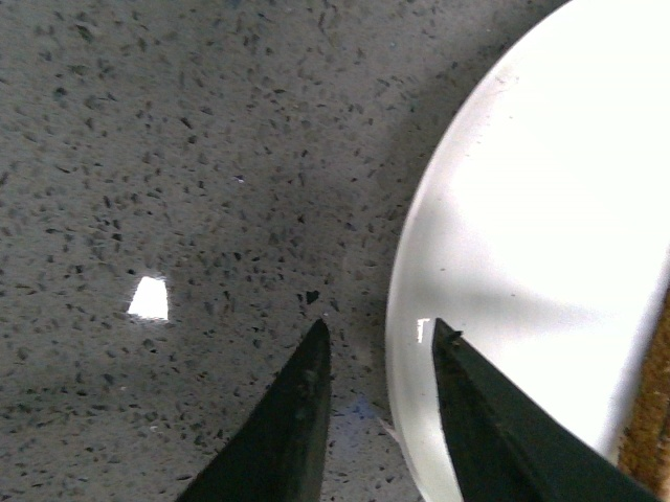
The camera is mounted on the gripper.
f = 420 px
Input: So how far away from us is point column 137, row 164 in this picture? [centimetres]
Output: 9.7 centimetres
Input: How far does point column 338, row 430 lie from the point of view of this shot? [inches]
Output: 4.6 inches
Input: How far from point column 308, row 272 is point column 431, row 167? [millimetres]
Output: 40 millimetres
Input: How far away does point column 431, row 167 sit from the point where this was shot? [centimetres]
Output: 9.7 centimetres
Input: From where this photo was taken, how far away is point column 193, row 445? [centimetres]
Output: 10.7 centimetres
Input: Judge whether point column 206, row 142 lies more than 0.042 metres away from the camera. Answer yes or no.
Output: Yes
